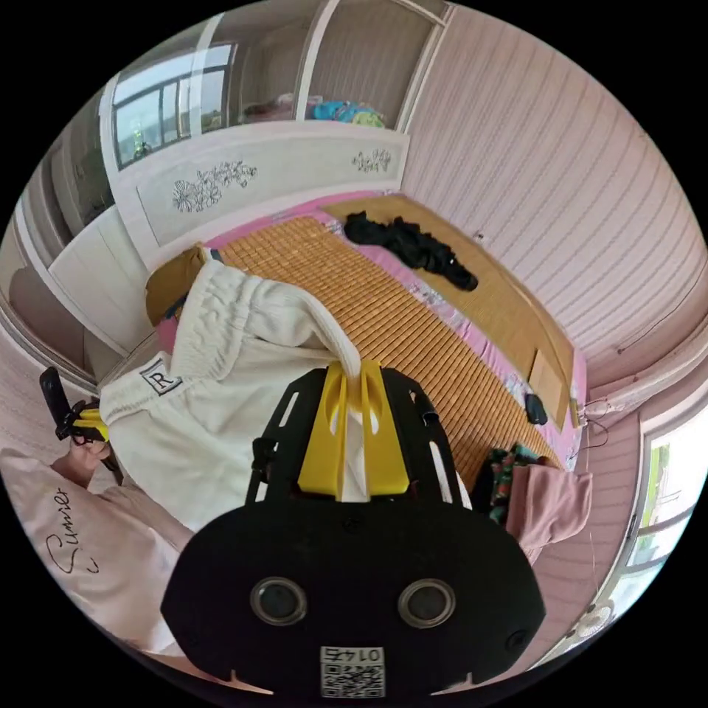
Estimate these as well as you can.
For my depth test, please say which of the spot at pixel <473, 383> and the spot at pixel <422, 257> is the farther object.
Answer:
The spot at pixel <422, 257>
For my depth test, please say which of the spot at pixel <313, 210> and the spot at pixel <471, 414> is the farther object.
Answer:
The spot at pixel <313, 210>
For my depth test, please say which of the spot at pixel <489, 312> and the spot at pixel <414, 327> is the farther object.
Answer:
The spot at pixel <489, 312>
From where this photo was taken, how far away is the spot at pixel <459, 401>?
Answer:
82.5 cm
